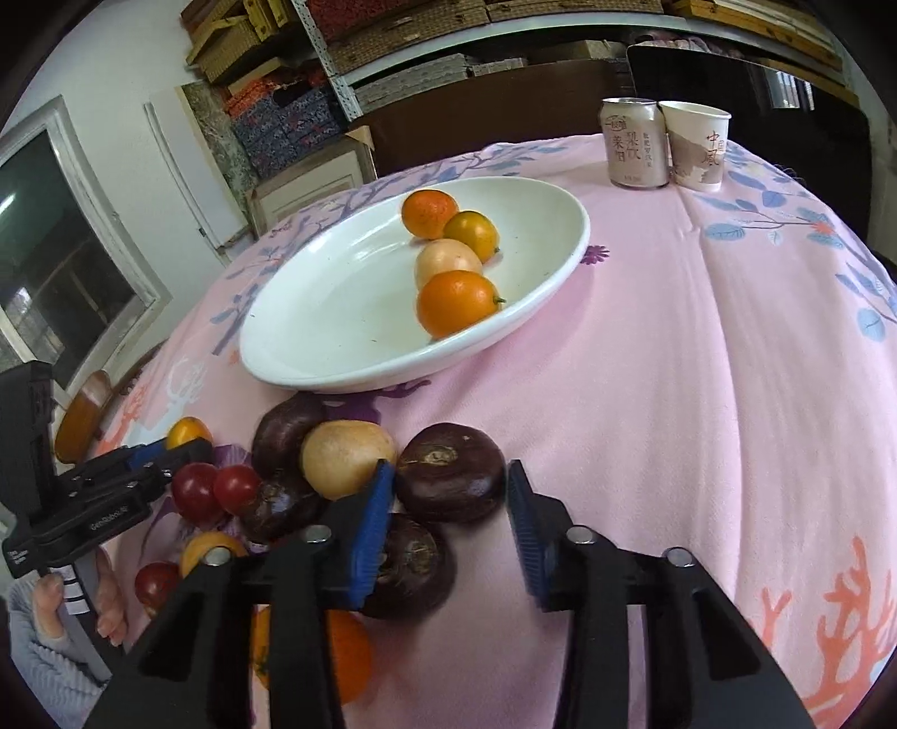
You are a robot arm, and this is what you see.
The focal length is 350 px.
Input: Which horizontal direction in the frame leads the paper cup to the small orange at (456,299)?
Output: Left.
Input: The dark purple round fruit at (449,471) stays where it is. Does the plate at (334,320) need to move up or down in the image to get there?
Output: Down.
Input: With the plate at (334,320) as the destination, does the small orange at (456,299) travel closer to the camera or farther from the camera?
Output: Farther.
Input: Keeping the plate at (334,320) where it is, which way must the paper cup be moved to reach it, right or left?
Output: Left.
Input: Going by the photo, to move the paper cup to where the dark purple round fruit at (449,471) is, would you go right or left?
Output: Left.
